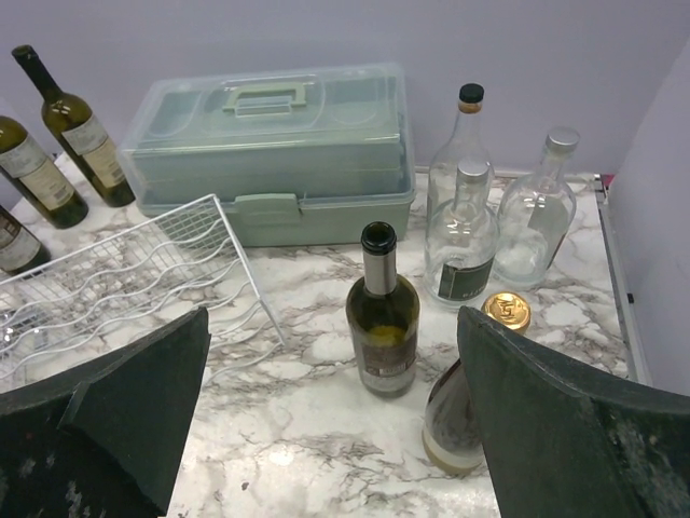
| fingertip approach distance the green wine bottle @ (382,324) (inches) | 5 |
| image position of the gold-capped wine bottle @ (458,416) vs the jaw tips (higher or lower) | lower |
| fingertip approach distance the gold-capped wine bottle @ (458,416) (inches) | 2 |
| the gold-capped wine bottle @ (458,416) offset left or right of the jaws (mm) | right: 100 |
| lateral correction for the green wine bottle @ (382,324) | right |
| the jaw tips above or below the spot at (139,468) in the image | above |
